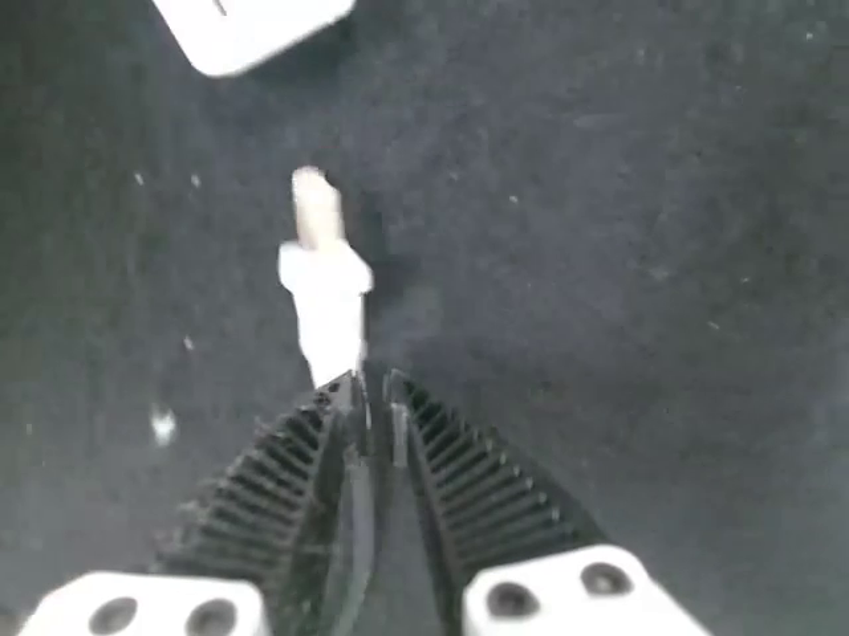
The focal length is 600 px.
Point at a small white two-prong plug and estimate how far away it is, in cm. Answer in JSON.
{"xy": [325, 270], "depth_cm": 12.6}
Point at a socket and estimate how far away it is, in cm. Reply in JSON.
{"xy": [252, 25], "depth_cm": 9.5}
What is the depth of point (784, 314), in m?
0.144
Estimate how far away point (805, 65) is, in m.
0.123
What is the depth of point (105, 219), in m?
0.123
